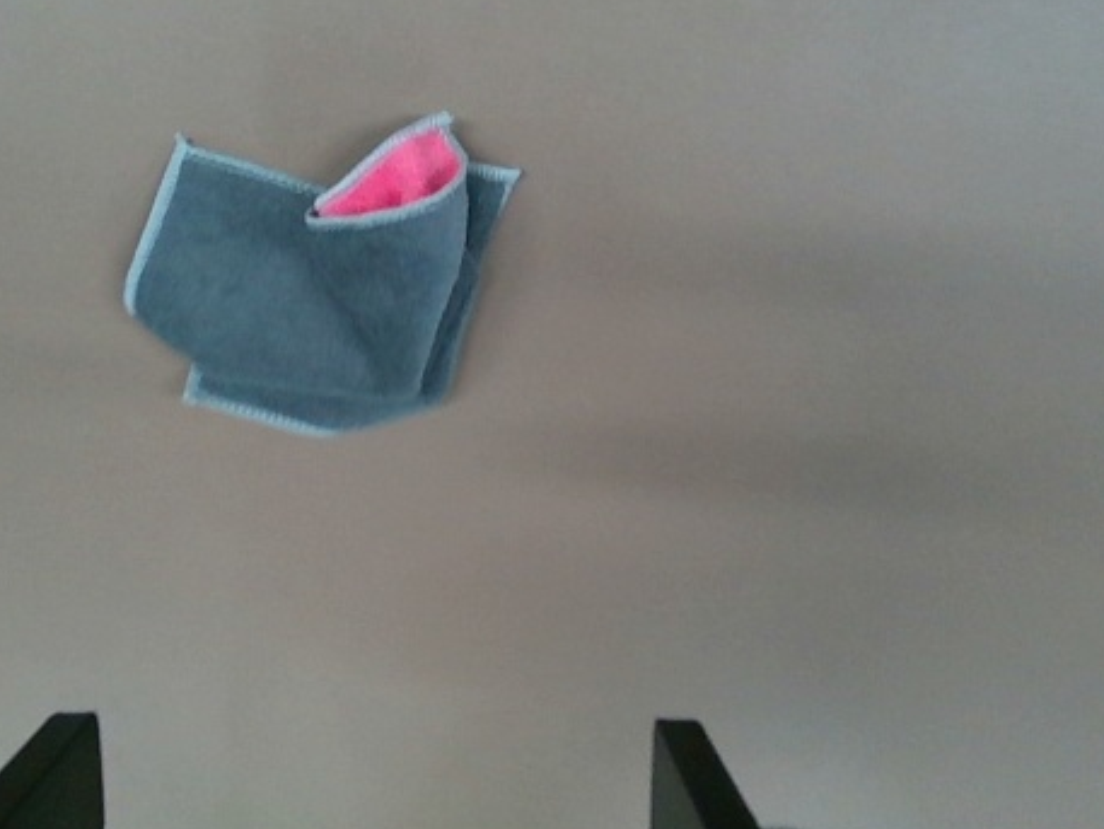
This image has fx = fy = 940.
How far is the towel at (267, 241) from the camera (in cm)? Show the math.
Actual span ~ 15.5 cm
Edges: (155, 205), (472, 309)
Span in pixels = sqrt((472 - 155)**2 + (309 - 205)**2) = 334 px
Distance = focal length * actual span / span in pixels = 940 * 15.5 / 334 = 43.6 cm
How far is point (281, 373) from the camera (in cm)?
44.6
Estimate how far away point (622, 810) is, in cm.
58.2
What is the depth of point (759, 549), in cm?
50.9
